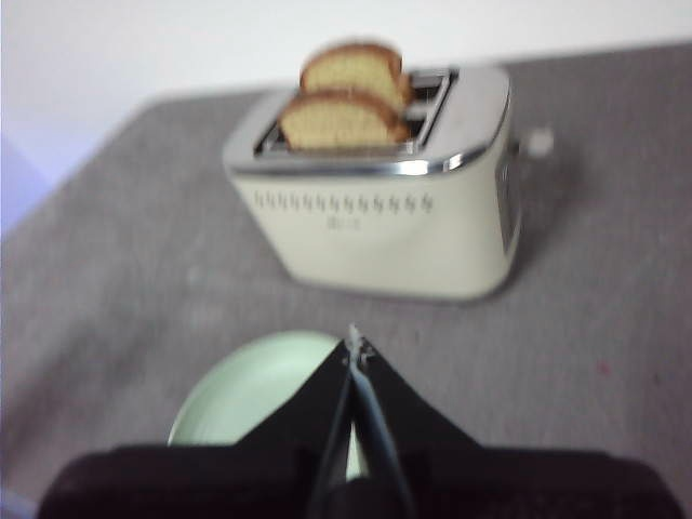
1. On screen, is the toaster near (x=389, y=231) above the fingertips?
Yes.
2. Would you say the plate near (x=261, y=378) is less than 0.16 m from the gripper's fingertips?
No.
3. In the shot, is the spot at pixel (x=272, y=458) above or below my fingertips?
Below.
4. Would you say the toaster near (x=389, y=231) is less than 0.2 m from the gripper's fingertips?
No.
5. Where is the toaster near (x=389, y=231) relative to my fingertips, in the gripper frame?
Right 0.030 m, down 0.056 m, forward 0.275 m.
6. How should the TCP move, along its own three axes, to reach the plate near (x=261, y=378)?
Left 0.090 m, down 0.210 m, forward 0.286 m.
